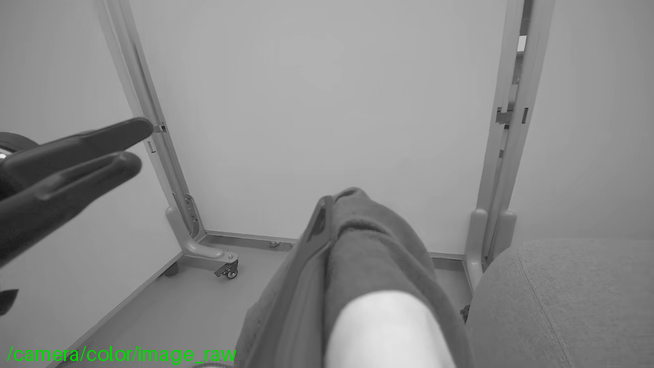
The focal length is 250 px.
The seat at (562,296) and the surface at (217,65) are 81 cm apart.
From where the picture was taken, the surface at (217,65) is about 66 cm away.
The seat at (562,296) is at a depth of 28 cm.
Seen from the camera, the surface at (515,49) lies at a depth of 49 cm.
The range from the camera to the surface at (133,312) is 71 cm.
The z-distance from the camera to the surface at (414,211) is 69 cm.
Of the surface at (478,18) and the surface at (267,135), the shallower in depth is the surface at (478,18).
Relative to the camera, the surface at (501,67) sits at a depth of 51 cm.
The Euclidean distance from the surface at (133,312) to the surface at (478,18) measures 114 cm.
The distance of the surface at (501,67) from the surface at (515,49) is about 4 cm.
